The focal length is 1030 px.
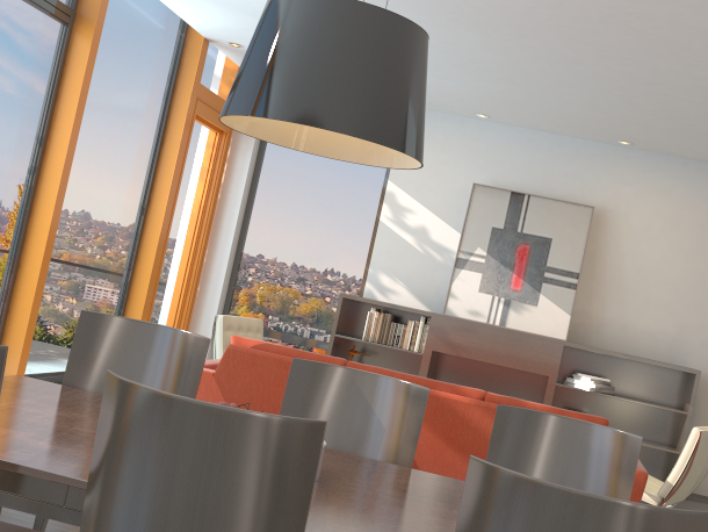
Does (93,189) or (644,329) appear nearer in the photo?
(93,189)

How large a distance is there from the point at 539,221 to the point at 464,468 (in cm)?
496

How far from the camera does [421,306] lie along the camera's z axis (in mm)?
10259

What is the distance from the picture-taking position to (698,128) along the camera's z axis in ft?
27.7

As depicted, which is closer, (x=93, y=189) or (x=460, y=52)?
(x=460, y=52)

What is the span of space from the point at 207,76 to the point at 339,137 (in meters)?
7.07

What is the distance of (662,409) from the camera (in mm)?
9597

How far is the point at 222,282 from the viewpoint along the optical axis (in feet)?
34.6

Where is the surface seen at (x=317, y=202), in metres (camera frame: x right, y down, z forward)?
(-0.37, -0.65, 10.61)

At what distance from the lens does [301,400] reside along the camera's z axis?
3478 millimetres

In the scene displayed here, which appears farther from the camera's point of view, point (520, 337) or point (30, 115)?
point (520, 337)

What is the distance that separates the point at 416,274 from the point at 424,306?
0.32 metres

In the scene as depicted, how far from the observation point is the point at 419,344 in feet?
31.5

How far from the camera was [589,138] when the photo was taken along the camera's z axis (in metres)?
9.96

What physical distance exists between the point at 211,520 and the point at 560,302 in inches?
316

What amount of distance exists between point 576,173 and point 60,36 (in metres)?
5.05

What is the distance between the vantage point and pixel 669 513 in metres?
1.84

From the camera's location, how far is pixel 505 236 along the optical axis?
9926mm

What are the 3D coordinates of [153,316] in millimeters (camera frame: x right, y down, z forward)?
(-1878, 476, 9842)

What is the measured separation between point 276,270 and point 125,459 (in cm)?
862

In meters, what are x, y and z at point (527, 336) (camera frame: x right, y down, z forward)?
(1.59, 0.65, 9.37)

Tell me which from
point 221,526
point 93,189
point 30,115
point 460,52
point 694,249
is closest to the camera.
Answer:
point 221,526

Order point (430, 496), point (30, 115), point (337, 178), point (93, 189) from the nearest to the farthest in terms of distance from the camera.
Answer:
point (430, 496)
point (30, 115)
point (93, 189)
point (337, 178)
